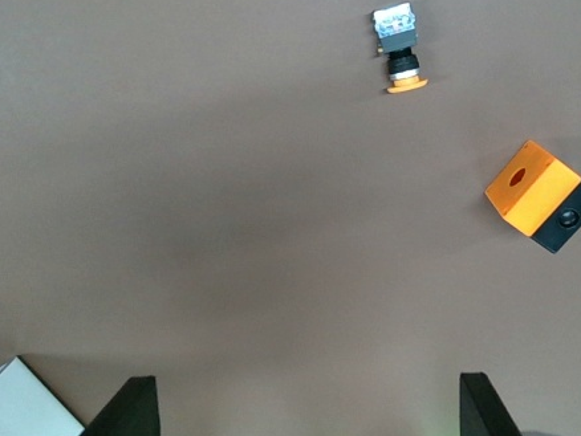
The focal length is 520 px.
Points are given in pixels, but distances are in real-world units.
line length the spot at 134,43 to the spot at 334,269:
31.0 centimetres.
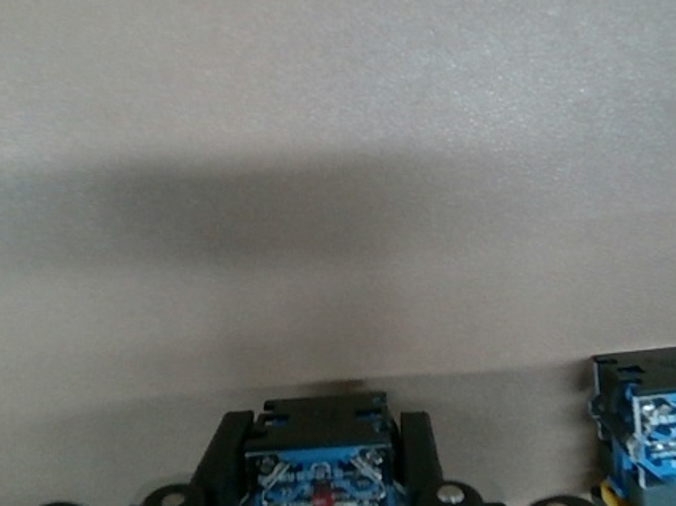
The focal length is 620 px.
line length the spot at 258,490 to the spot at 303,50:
10.6 centimetres.
